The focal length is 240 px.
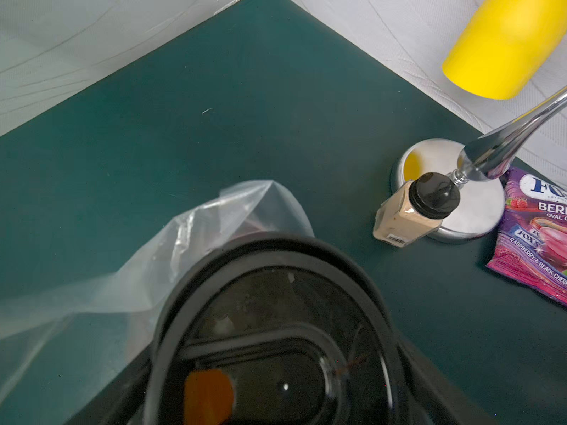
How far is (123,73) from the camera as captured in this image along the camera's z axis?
1.342ft

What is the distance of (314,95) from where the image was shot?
42.0cm

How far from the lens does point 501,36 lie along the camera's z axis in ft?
0.767

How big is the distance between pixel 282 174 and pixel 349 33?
326 mm

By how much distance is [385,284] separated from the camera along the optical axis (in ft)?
1.023

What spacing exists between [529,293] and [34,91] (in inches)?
29.65

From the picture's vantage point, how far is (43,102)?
361 mm

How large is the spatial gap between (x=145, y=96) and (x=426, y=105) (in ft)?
1.598

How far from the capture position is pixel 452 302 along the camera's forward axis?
1.017 feet

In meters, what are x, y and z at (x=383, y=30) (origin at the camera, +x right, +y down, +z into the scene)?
(0.177, -0.303, 0.428)

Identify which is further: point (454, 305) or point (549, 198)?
point (549, 198)

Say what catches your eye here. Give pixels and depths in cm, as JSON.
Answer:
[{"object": "small beige bottle", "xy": [402, 217], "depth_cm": 26.5}]

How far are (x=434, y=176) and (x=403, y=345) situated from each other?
0.706 feet

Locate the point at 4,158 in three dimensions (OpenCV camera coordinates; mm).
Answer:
(-415, -74, 332)

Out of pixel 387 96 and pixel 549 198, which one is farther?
pixel 387 96

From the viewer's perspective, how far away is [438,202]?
23.9 centimetres

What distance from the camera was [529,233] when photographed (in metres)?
0.320

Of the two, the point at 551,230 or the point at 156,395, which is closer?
the point at 156,395
